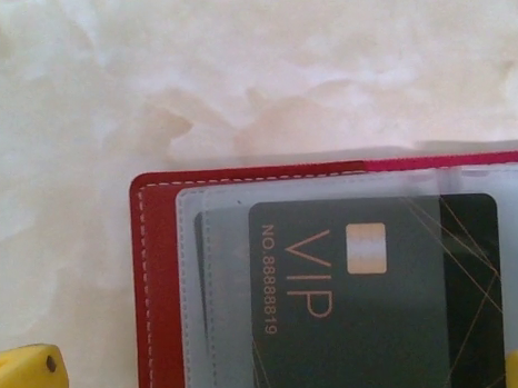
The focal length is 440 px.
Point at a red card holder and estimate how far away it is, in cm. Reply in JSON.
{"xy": [153, 190], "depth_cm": 11.3}
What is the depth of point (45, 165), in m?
0.12
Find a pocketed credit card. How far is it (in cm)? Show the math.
Location: (378, 312)
Opposite edges: (254, 342), (503, 333)
Apparent size = sqrt((503 - 254)^2 + (342 - 333)^2) = 249 px
Physical size: about 5.6 cm
Distance from the camera = focal length * physical size / apparent size = 440 * 5.6 / 249 = 9.9 cm
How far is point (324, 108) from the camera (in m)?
0.11
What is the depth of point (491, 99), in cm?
10.6
